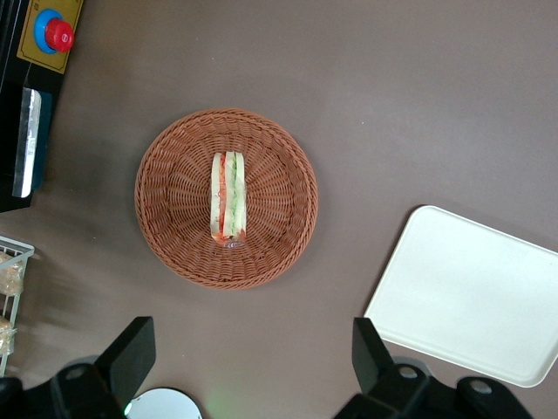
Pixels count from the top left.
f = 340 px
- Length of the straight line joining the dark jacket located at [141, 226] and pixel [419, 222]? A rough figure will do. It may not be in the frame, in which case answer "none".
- none
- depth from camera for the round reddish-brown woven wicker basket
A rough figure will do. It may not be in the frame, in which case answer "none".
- It's 58 centimeters away.
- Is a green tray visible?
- no
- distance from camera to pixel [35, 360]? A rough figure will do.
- Depth: 67 centimeters.
